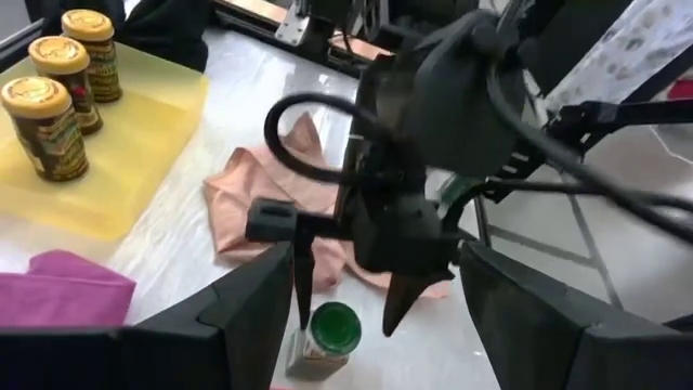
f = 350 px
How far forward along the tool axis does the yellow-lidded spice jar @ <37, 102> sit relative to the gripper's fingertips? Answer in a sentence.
Measured along the approach axis, the fingertips are short of the yellow-lidded spice jar @ <37, 102> by 9.3 in.
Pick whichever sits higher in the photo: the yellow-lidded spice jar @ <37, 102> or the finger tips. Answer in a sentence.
The yellow-lidded spice jar @ <37, 102> is higher in the photo.
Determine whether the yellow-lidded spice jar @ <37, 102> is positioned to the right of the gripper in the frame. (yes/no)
No.
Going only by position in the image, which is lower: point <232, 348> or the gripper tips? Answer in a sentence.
Point <232, 348> is lower in the image.
